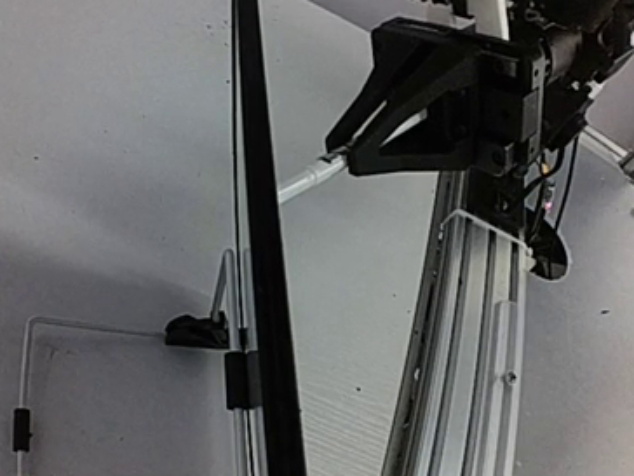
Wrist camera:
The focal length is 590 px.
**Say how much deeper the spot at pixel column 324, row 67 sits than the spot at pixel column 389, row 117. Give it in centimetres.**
Roughly 39.2 cm farther from the camera.

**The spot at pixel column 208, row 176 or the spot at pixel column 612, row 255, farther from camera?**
the spot at pixel column 612, row 255

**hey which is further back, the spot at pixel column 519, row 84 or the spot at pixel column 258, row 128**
The spot at pixel column 519, row 84.

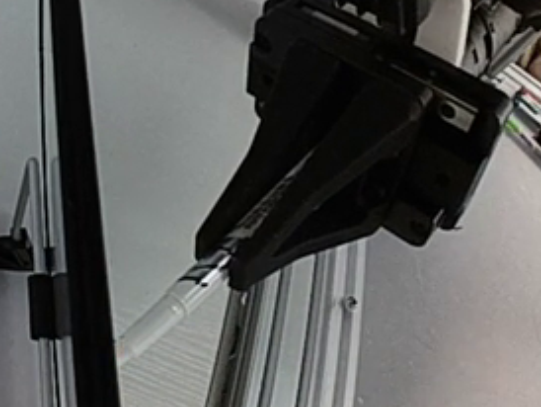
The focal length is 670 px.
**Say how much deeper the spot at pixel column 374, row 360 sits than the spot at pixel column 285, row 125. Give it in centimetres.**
Roughly 30.2 cm farther from the camera.

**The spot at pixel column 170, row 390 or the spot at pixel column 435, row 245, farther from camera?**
the spot at pixel column 435, row 245

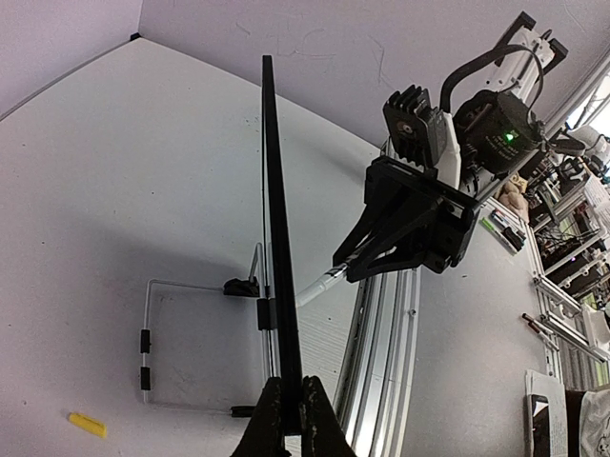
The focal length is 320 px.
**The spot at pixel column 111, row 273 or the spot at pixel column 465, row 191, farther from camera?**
the spot at pixel column 111, row 273

